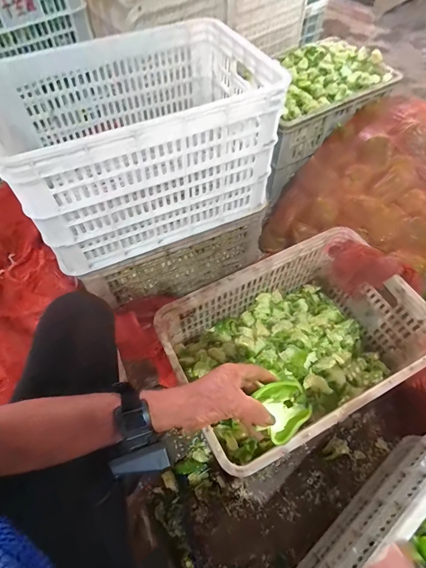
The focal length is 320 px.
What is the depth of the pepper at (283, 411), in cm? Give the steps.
Edges: (263, 385), (285, 444)
Physical span ~ 8.2 cm
Span in pixels = sqrt((285 - 263)**2 + (444 - 385)**2) = 63 px
Depth = focal length * physical span / span in pixels = 320 * 8.2 / 63 = 41.7 cm
